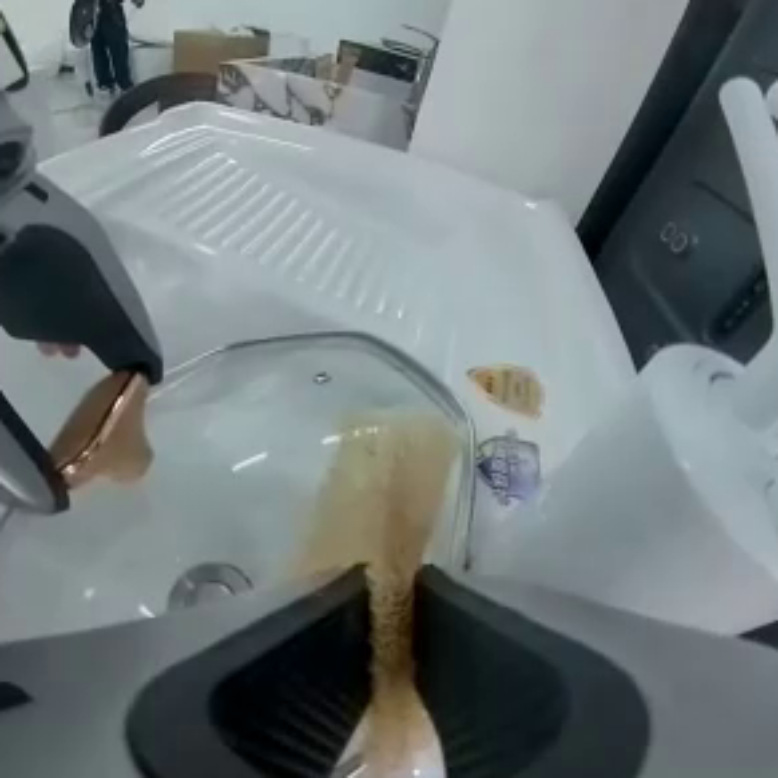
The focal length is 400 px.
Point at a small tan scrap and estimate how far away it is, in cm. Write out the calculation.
Location: (506, 391)
Edges: (478, 369), (543, 401)
Span in pixels = √((543 − 478)² + (401 − 369)²) = 72 px
Physical span ≈ 4.2 cm
Distance = focal length × physical span / span in pixels = 400 × 4.2 / 72 = 23.3 cm
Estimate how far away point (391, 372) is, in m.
0.24
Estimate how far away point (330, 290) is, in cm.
32.8
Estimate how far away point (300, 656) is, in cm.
6.7
